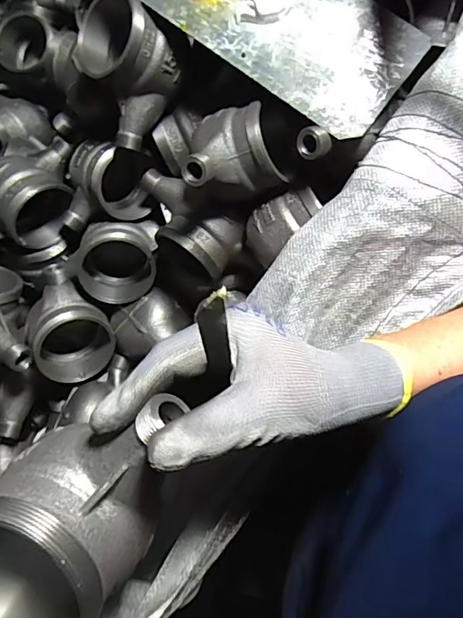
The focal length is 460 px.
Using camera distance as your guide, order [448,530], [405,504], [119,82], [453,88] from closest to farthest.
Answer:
1. [448,530]
2. [405,504]
3. [453,88]
4. [119,82]

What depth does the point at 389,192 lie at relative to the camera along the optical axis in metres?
0.331

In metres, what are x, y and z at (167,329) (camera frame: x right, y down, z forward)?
(-0.069, 0.021, 0.517)

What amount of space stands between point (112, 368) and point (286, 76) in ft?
1.188

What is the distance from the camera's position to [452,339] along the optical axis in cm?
30.5

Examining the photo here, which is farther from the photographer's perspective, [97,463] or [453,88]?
[453,88]

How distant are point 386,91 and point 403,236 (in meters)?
0.130

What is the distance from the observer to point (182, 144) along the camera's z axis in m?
0.475

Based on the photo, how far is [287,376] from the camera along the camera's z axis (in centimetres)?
23.8

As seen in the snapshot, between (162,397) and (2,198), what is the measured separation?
1.187 feet

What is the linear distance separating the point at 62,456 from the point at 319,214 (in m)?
0.242

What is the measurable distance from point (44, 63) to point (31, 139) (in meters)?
0.104

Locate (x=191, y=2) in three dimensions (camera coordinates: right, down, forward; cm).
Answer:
(-3.4, -26.8, 38.6)

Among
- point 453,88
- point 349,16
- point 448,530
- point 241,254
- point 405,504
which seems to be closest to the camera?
point 448,530

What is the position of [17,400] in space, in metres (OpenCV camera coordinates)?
(-0.244, 0.102, 0.565)

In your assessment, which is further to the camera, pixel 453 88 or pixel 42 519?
pixel 453 88

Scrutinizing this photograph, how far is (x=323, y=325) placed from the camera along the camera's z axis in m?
0.374

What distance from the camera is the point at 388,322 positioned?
37.2 centimetres

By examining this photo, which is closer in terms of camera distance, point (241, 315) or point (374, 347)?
point (241, 315)

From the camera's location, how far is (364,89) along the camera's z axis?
0.367m

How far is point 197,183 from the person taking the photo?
0.386m

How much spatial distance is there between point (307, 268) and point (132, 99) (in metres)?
0.244

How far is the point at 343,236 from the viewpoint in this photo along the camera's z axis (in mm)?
338
